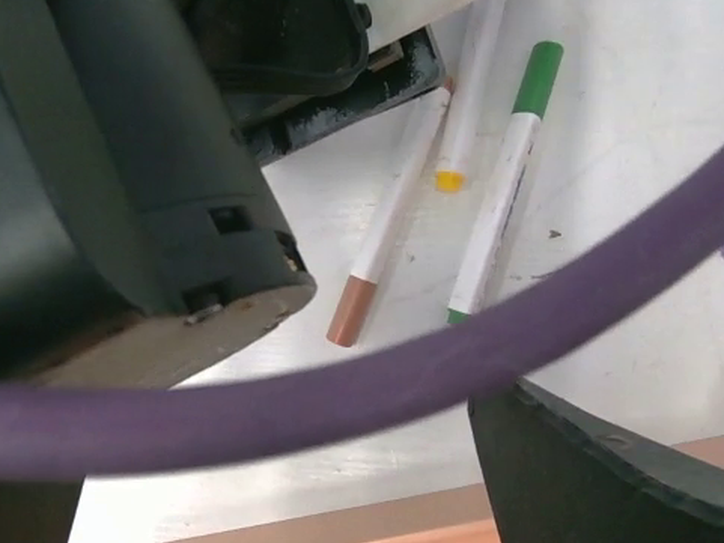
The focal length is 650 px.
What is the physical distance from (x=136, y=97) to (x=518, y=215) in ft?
0.745

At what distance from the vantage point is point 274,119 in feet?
0.626

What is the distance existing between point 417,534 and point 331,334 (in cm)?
8.9

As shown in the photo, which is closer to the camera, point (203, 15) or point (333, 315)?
point (203, 15)

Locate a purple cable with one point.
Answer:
[404, 375]

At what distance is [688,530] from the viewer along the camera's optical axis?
0.073 metres

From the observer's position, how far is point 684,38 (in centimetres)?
28.7

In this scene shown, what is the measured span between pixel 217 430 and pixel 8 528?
61mm

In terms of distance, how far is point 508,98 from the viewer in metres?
0.288

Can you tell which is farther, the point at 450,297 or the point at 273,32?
the point at 450,297

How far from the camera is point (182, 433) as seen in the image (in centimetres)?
5.8

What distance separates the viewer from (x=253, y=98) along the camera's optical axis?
0.170m

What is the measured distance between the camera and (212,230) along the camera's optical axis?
0.274 ft

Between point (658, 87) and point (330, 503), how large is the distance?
227 mm

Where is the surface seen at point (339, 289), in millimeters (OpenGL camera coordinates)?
(-11, -8, -290)

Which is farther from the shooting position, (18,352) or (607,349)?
(607,349)

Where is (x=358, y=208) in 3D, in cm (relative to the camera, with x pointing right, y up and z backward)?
(-0.2, 2.8, -29.0)

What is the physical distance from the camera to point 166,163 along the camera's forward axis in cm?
8.2
